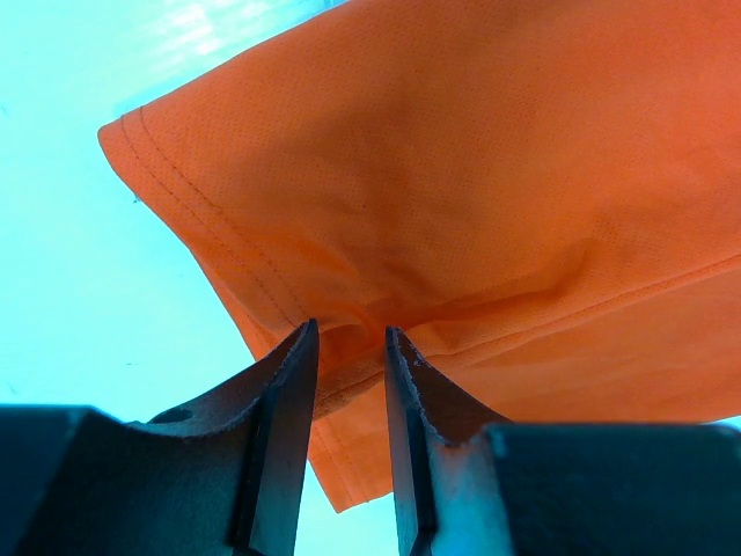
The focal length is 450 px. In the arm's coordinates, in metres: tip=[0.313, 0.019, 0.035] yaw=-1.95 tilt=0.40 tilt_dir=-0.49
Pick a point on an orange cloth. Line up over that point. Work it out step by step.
Orange cloth: at (494, 178)
Going straight down, the gripper lands at: (350, 301)
Offset right in the image ≈ 0.049 m
Offset up in the image ≈ 0.045 m
Image right, in the arm's axes = (cos(yaw), sin(yaw)) = (cos(-1.95), sin(-1.95)) = (-0.370, -0.929)
Image up, in the arm's axes = (-sin(yaw), cos(yaw)) = (0.929, -0.370)
Move = offset right × image right + offset up × image up = 0.049 × (-0.370, -0.929) + 0.045 × (0.929, -0.370) = (0.024, -0.062) m
New position = tip + move = (0.313, 0.019) + (0.024, -0.062) = (0.337, -0.043) m
Length of the move = √(0.024² + (-0.062)²) = 0.066 m
Already lined up (within 0.02 m)? 0.066 ≥ 0.02, so no
